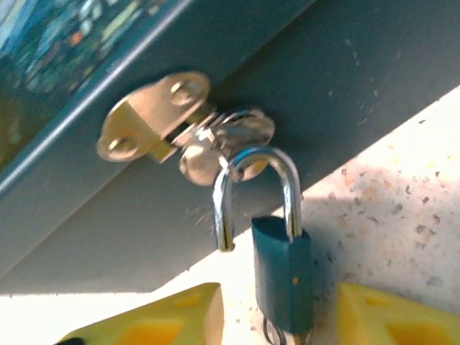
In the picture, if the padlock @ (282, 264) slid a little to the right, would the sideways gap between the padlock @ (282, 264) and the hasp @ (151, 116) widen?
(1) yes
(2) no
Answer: (1) yes
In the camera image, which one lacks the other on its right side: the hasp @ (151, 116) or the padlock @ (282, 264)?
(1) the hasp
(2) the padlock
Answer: (2) the padlock
